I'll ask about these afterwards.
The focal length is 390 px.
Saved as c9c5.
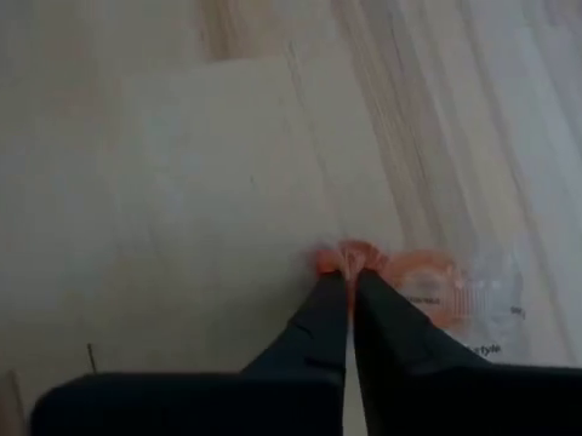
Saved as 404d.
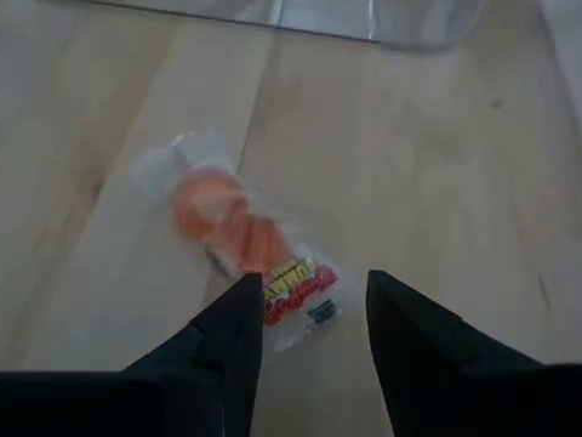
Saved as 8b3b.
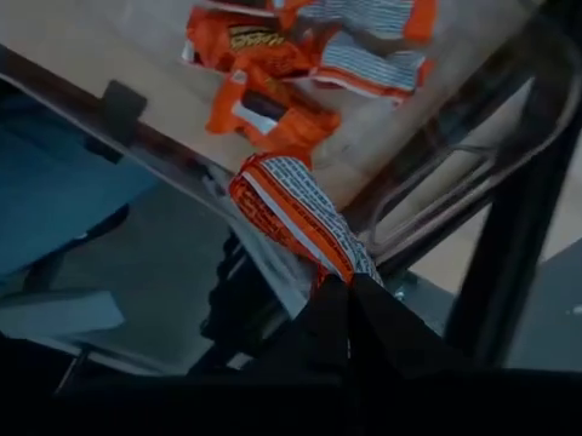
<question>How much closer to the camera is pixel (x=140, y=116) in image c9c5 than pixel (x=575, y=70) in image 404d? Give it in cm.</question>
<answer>9.2</answer>
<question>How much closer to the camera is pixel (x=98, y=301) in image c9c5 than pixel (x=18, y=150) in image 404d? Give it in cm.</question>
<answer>5.0</answer>
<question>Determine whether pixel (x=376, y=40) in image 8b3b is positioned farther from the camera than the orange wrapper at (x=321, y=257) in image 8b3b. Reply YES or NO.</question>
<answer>YES.</answer>
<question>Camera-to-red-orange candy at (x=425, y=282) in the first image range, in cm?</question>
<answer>11.7</answer>
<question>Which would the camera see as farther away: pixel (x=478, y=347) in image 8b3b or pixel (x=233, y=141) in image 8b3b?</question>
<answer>pixel (x=233, y=141) in image 8b3b</answer>
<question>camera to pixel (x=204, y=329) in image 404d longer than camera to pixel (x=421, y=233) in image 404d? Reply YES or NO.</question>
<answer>NO.</answer>
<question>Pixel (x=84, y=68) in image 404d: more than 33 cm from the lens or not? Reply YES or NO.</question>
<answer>NO.</answer>
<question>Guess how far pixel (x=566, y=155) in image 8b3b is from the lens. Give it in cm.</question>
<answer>17.6</answer>
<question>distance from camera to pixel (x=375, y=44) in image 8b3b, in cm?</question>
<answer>22.5</answer>
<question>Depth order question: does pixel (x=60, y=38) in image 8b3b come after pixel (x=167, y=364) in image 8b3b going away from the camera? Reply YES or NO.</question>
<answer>NO.</answer>
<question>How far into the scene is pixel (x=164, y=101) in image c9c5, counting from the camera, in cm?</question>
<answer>10.5</answer>
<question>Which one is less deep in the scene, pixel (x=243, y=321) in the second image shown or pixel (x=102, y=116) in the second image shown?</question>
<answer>pixel (x=243, y=321) in the second image shown</answer>
